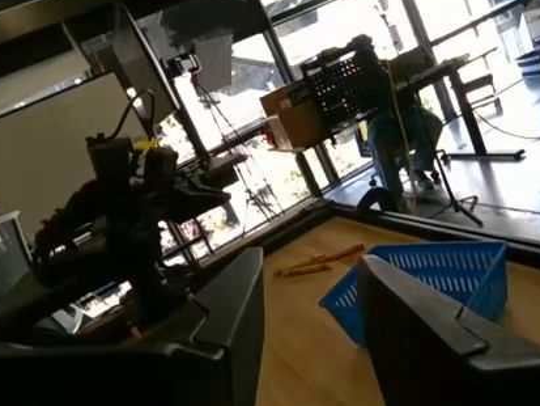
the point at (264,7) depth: 141.3 inches
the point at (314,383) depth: 16.1 inches
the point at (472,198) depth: 110.5 inches
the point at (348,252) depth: 25.1 inches
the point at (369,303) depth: 3.7 inches
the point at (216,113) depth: 136.8 inches
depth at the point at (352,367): 16.0 inches
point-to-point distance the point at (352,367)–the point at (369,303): 13.5 inches
